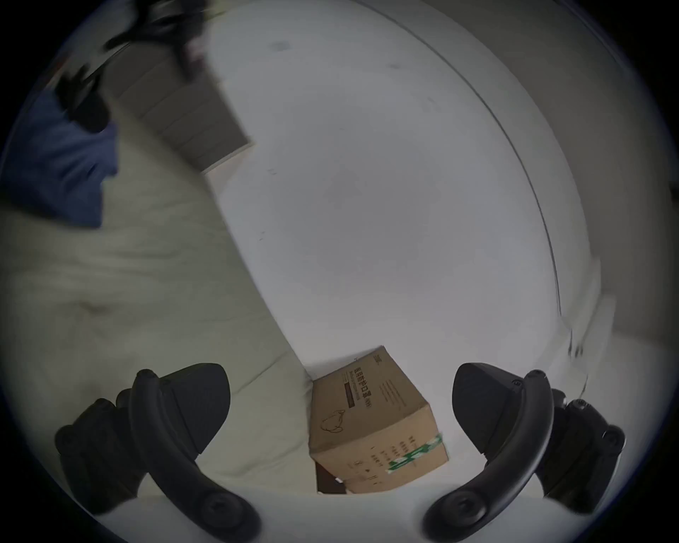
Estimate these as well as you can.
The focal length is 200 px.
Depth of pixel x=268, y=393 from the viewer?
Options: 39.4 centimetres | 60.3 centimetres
60.3 centimetres

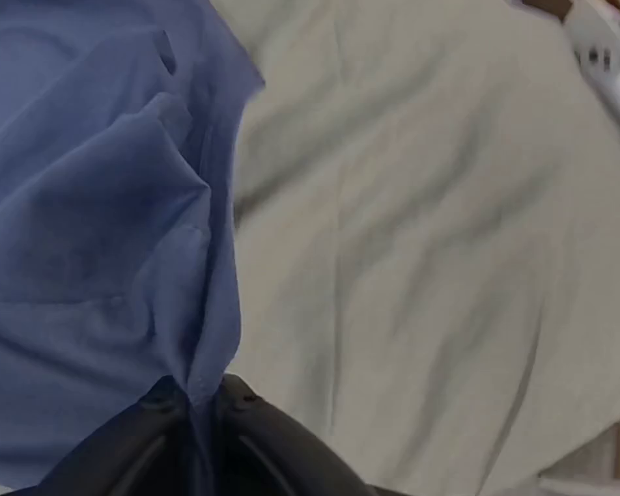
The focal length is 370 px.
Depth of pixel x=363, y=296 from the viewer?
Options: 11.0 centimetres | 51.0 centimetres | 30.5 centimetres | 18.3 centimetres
18.3 centimetres

